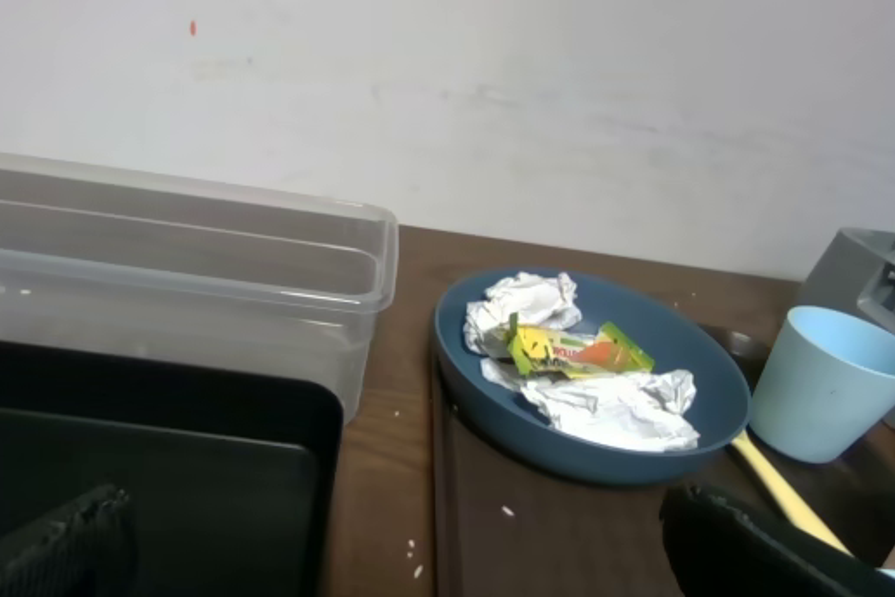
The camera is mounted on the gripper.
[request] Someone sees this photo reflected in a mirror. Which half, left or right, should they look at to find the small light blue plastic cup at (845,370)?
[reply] left
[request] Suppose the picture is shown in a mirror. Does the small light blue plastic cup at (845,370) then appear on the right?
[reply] no
